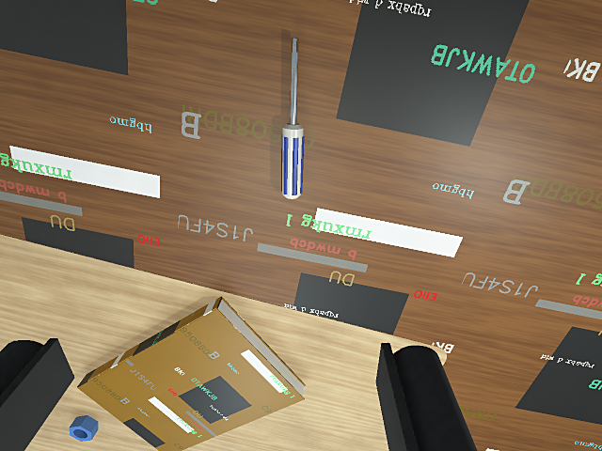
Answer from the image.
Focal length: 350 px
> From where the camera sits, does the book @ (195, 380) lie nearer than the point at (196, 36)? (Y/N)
N.
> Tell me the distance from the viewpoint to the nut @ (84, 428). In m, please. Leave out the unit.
0.502
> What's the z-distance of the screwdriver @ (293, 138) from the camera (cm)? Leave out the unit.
29.9
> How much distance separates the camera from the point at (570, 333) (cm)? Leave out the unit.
39.0
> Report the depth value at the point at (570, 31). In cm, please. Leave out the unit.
26.7
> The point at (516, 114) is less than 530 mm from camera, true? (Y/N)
Y.
